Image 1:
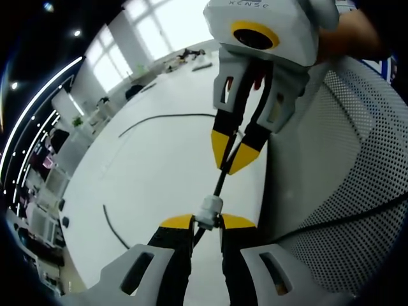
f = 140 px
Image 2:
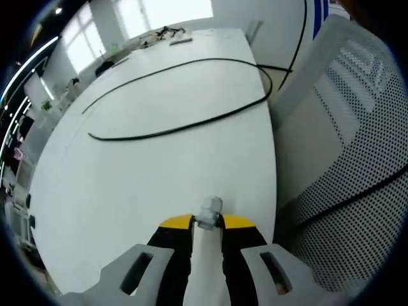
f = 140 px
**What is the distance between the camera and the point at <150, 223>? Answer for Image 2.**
It's about 14.5 cm away.

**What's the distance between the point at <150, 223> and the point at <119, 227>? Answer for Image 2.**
Best guess: 5.6 cm.

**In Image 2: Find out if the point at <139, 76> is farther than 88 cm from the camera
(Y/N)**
N

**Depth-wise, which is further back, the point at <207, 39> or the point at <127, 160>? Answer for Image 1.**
The farther one is the point at <207, 39>.

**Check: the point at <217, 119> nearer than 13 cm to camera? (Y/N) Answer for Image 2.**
N

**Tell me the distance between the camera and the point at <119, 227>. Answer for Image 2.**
That's 14.3 cm.

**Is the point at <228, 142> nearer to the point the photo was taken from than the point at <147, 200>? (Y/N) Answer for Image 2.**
N

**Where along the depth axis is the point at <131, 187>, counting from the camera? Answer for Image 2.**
That's 17.5 cm.

